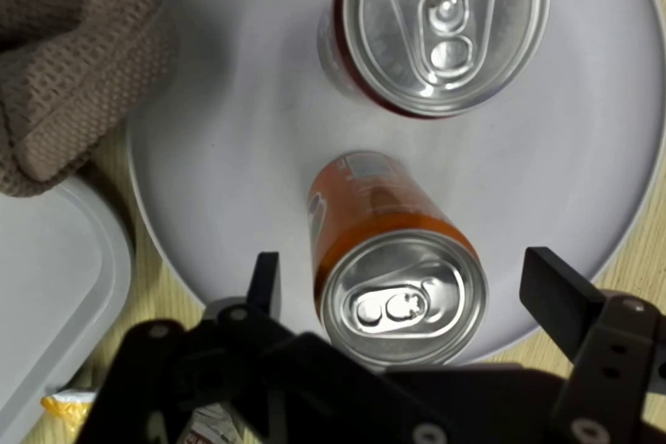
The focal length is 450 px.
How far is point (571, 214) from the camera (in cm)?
24.7
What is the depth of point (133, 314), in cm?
25.8
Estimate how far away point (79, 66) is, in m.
0.17
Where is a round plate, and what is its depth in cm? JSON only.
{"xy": [536, 167], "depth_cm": 23.9}
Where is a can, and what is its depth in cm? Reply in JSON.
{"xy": [399, 281], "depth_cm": 14.3}
